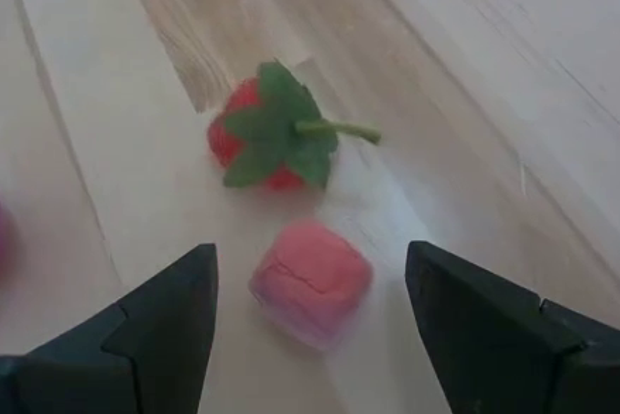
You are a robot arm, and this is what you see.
If y counts upward from the bottom of the image, does max(y of the pink cube at (x=311, y=281), y of the small red strawberry at (x=273, y=140)) equal the y of the pink cube at (x=311, y=281)?
A. yes
B. no
B
If the screen darkens row by row starting at the bottom, which of the small red strawberry at (x=273, y=140) or the pink cube at (x=311, y=281) goes dark first?
A. the pink cube
B. the small red strawberry
A
